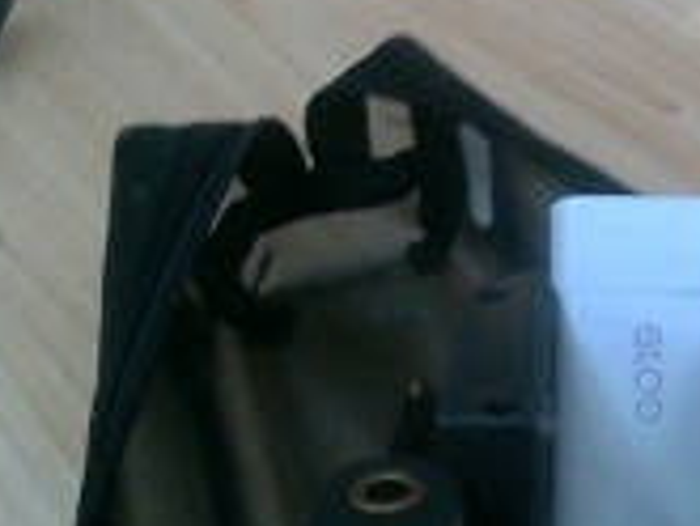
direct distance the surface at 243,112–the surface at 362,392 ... 0.102 metres.
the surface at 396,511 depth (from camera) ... 0.070 metres.
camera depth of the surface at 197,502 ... 0.196 metres.
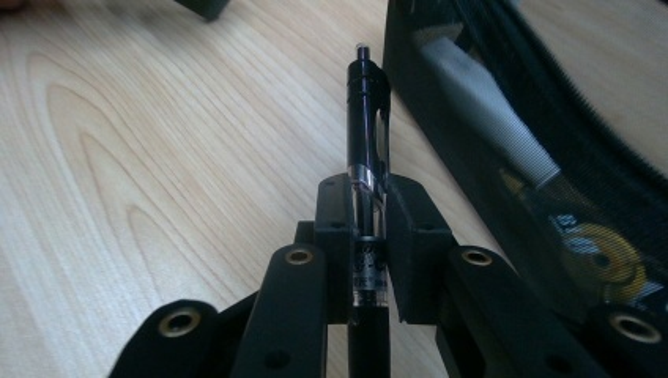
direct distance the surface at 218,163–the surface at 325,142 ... 0.052 metres.
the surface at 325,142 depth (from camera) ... 0.168 metres.
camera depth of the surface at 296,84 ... 0.184 metres.
